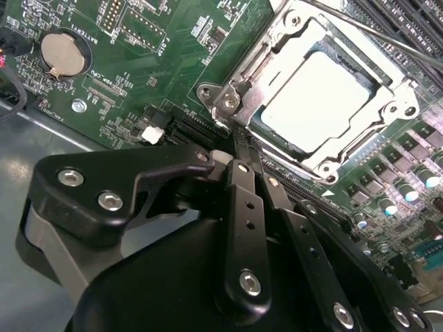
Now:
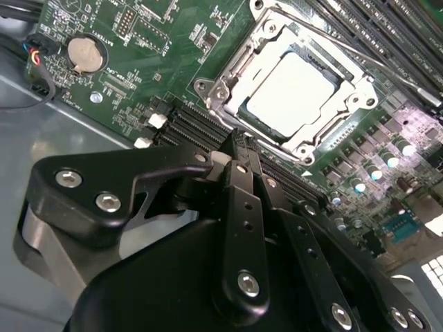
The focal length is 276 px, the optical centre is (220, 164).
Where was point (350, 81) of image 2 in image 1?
[388, 87]
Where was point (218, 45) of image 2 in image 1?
[227, 43]
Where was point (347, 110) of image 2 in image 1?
[381, 121]
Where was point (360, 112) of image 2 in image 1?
[398, 123]
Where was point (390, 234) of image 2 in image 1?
[421, 259]
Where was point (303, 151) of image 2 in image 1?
[326, 168]
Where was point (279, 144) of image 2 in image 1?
[299, 161]
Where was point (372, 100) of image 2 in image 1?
[412, 109]
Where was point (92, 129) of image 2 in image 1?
[75, 144]
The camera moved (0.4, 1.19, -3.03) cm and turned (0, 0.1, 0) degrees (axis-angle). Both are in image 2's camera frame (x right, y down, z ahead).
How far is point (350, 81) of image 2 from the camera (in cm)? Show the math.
Match in image 1: (388, 87)
Lens distortion: small
Corrected for the turn = (388, 87) rotated by (0, -0.1, 0) degrees = (387, 87)
Disparity in x = 387 - 350 = 37 px
Pixels from centre = 387 - 220 = 167 px
Depth = (focal length * move right - pixels from centre * move ahead) / disparity = (276 * 0.4 - 167 * (-3.03)) / 37 = (110.4 - (-506.01)) / 37 = 616.41 / 37 = 16.7 cm
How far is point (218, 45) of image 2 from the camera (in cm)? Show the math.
Match in image 1: (227, 43)
Lens distortion: small
Corrected for the turn = (227, 43) rotated by (0, -0.1, 0) degrees = (227, 43)
Disparity in x = 227 - 218 = 9 px, too small to triangulate
Depth by eye: about 16.0 cm
